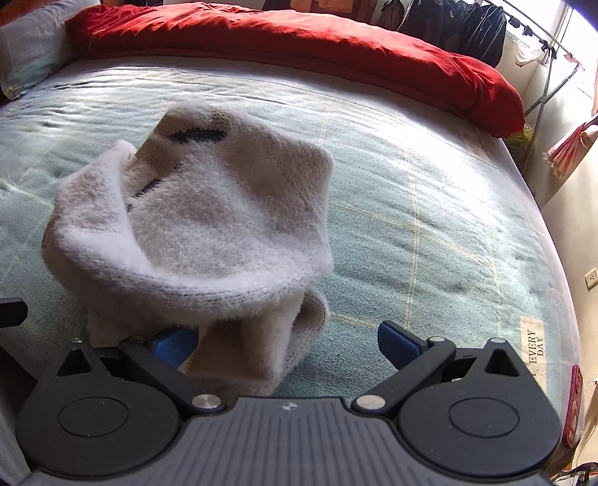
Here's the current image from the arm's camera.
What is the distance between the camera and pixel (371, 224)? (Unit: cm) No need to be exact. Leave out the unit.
33

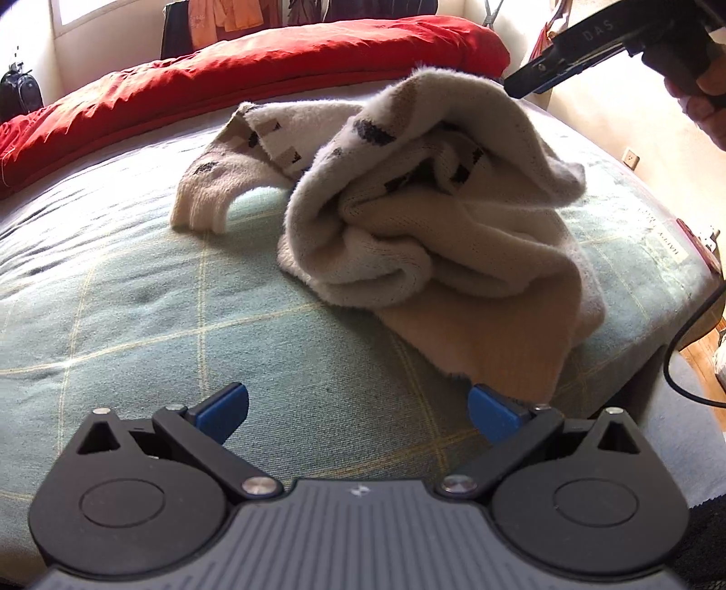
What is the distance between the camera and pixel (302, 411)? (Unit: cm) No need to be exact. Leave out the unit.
23

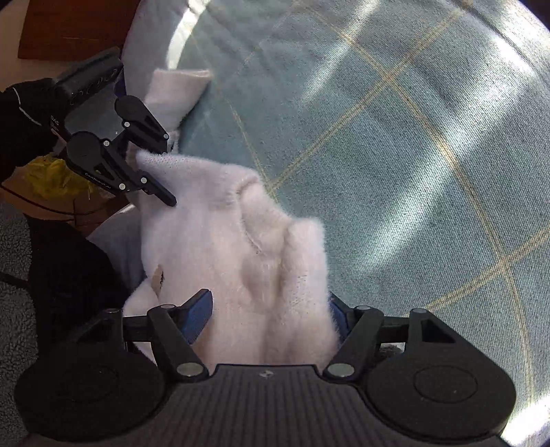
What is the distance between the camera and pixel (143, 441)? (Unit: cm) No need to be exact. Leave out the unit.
3

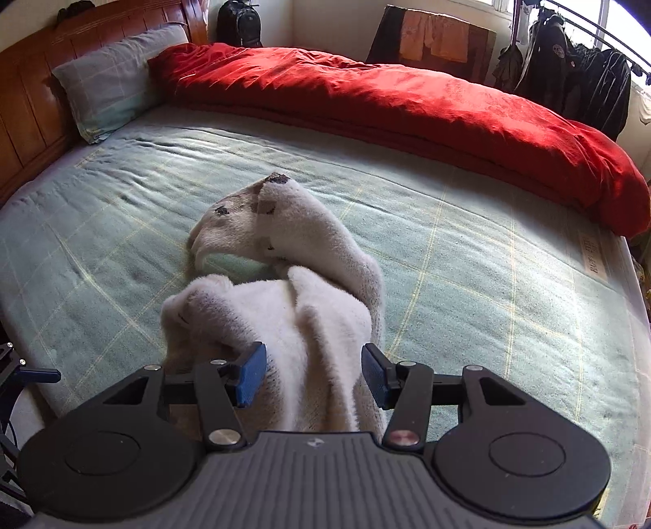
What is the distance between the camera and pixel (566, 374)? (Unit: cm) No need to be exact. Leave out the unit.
32

